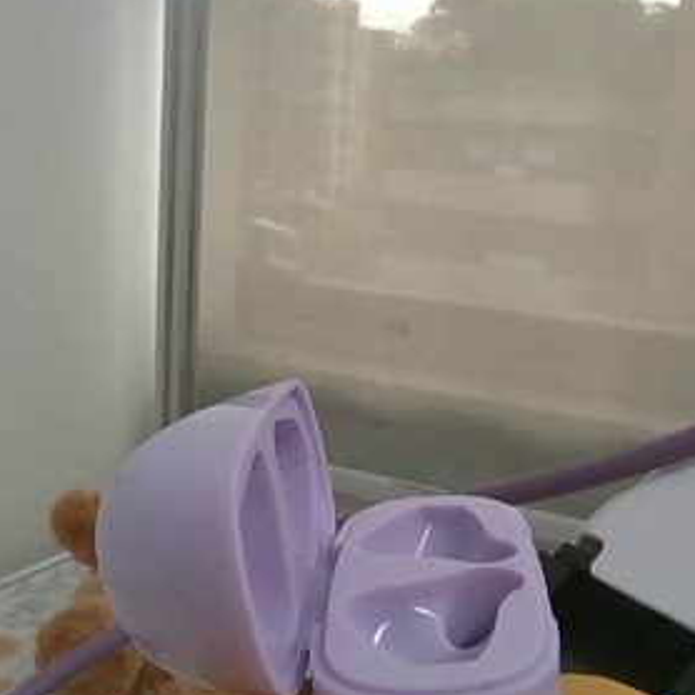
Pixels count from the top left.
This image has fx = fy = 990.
Operator: Taking the lid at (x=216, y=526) as reference, does the pale purple charging case at (x=416, y=613) lie to the right or left of it in the picture?
Robot: right
Operator: Is the lid under 3.2cm across?
Robot: Yep
